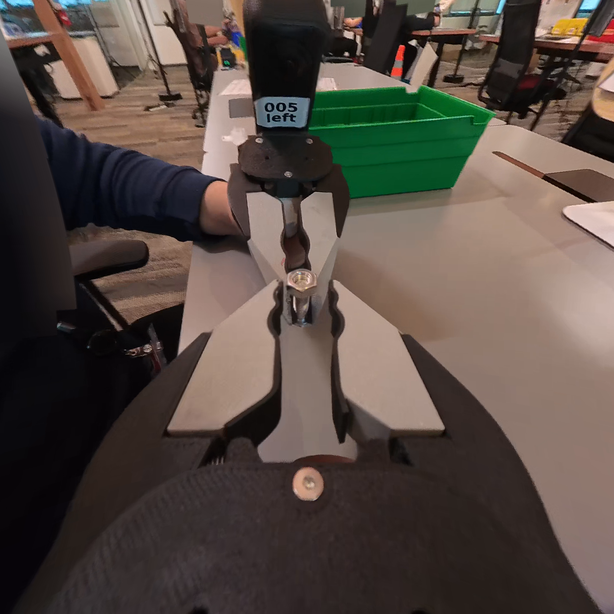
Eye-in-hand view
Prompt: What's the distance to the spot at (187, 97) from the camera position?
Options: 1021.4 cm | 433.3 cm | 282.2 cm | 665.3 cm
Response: 433.3 cm

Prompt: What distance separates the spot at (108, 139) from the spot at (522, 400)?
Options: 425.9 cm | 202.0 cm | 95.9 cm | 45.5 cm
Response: 425.9 cm

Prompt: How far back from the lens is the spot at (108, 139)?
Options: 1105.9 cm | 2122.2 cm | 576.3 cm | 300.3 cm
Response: 300.3 cm

